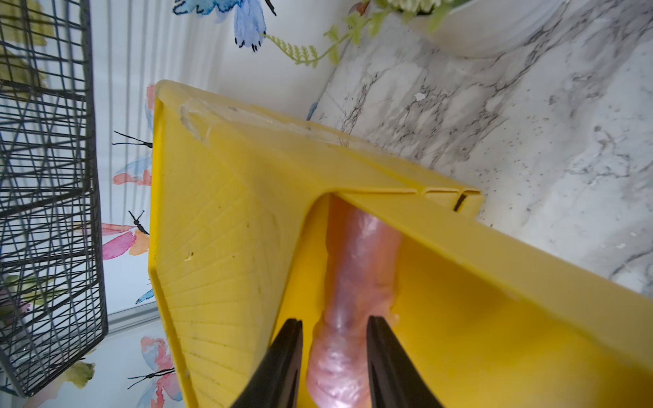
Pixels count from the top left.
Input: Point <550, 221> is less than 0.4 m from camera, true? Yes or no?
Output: Yes
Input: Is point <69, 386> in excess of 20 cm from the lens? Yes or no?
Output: Yes
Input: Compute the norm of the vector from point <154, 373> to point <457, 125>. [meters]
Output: 0.695 m
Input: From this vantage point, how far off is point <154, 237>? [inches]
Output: 8.8 in
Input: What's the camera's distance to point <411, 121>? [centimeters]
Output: 27.3 cm
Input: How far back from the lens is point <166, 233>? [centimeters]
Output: 19.4 cm
